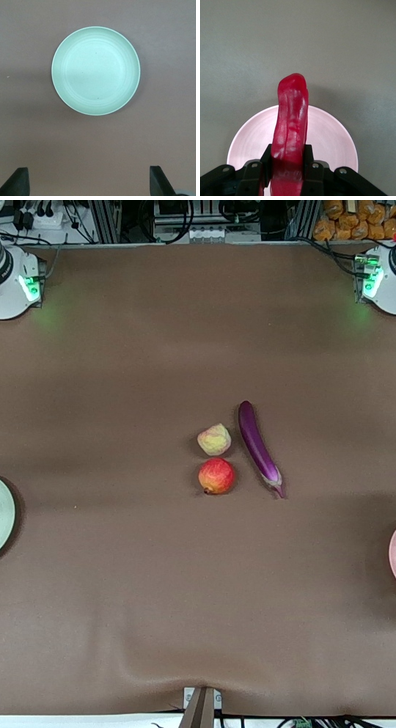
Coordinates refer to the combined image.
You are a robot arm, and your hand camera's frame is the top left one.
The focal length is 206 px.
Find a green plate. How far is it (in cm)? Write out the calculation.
Pixel: (95, 70)
Opposite edges: (51, 71), (140, 71)
Apparent size = 140 - 51 = 89 px
True size ≈ 22.7 cm
Depth = focal length * true size / apparent size = 206 * 22.7 / 89 = 52.5 cm
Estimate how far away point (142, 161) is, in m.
0.59
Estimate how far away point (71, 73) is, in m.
0.54
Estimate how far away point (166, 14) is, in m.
0.51
